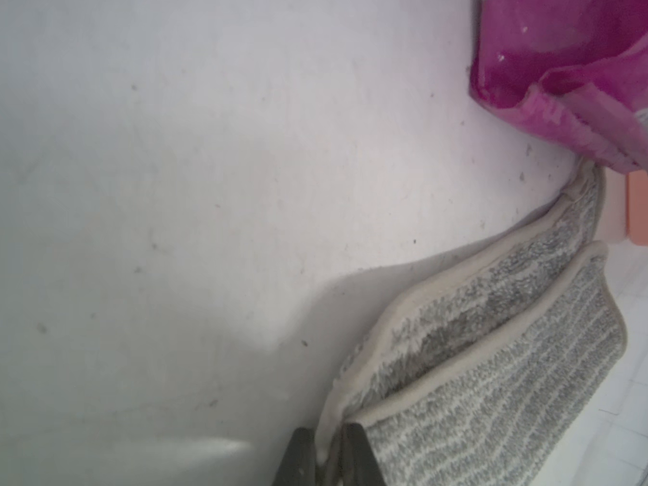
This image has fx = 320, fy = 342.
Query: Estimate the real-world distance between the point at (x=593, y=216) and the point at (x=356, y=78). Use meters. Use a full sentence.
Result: The vector from the point at (x=593, y=216) to the point at (x=356, y=78) has a length of 0.184 meters.
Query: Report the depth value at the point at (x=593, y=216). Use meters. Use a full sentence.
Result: The range from the camera to the point at (x=593, y=216) is 0.197 meters.
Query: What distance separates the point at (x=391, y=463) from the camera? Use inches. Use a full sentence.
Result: From the viewpoint of this photo, the point at (x=391, y=463) is 4.1 inches away.
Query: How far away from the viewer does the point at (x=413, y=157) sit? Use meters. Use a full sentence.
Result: The distance from the camera to the point at (x=413, y=157) is 0.109 meters.
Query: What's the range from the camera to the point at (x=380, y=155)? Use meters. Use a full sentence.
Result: From where the picture was taken, the point at (x=380, y=155) is about 0.100 meters away.
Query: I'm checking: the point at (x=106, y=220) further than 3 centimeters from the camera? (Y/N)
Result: Y
